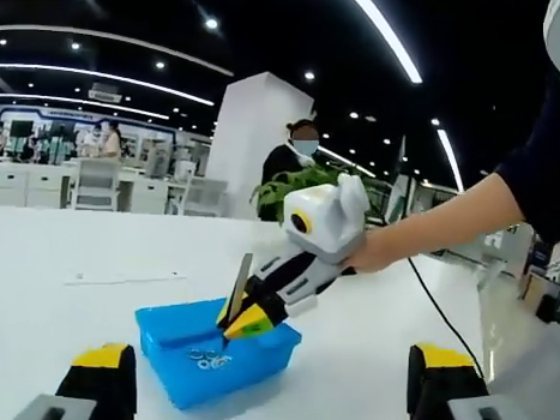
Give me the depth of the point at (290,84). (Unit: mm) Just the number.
3579
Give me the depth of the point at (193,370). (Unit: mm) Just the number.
228
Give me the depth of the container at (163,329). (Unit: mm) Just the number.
259
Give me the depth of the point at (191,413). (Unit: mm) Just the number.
168
